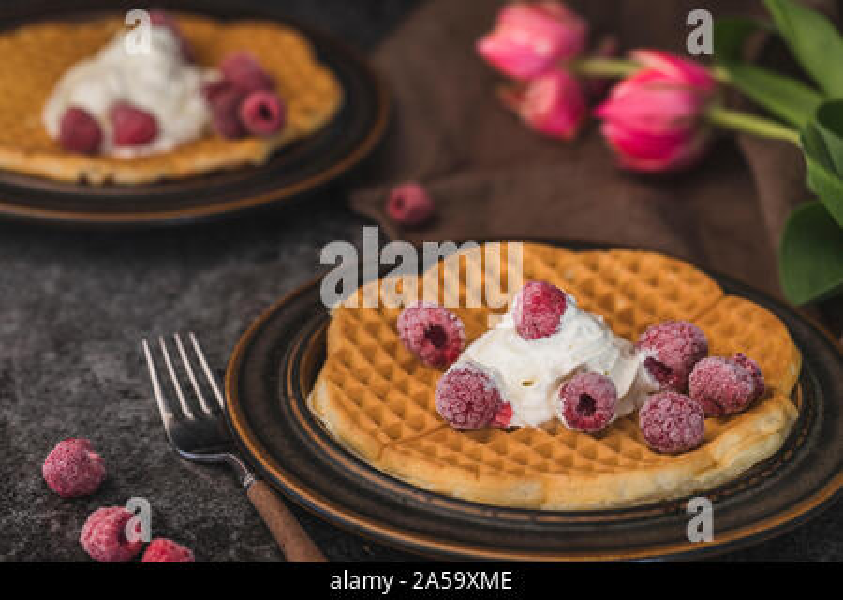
From the image, the width of the raspberry at (673,351) is estimated at 22 mm.
From the image, the width of the pink tulip at (658,113) is estimated at 48 mm.
The camera is separated from the heart-shaped waffle at (553,454) by 565 mm.
